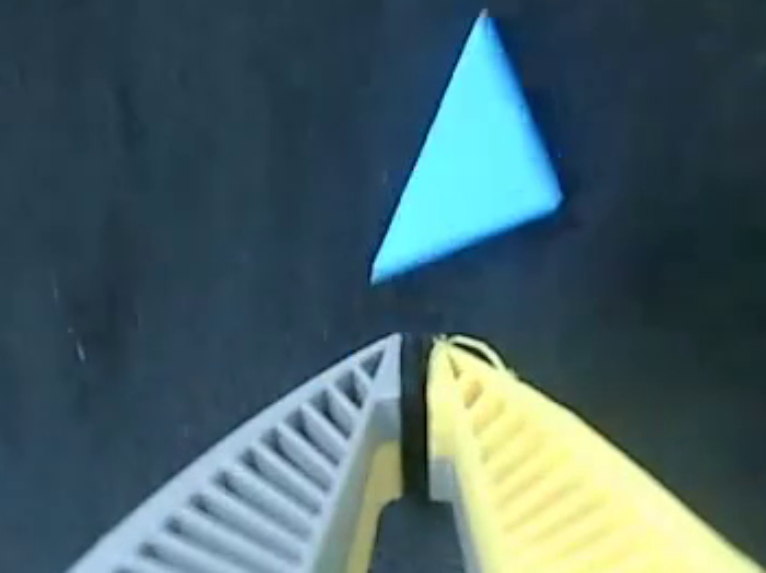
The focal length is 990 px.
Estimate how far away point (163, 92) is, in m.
0.178
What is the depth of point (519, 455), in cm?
10.8
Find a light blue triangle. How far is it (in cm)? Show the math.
Pixel: (471, 160)
Edges: (424, 144), (560, 203)
Size in the image = √((560 - 424)² + (203 - 144)²) = 148 px
Physical size ≈ 2.5 cm
Distance = focal length · physical size / size in the image = 990 · 2.5 / 148 = 16.7 cm
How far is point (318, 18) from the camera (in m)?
0.174
